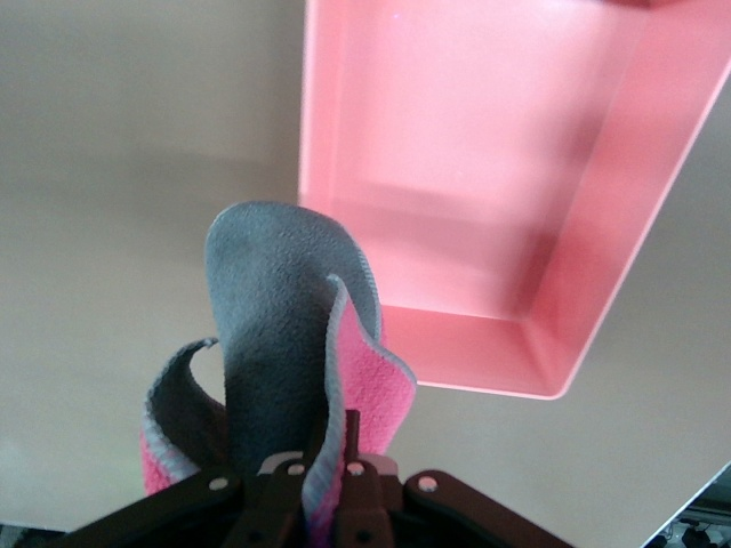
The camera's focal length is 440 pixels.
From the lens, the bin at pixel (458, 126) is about 37.2 centimetres away.
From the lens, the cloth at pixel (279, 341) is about 17.5 centimetres away.
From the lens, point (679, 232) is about 41.2 centimetres away.
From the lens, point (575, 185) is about 39.4 centimetres away.
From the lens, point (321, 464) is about 12.0 centimetres away.
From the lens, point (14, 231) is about 44.7 centimetres away.
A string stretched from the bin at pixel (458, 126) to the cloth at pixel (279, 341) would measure 27.3 centimetres.
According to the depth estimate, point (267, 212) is 21.1 centimetres from the camera.
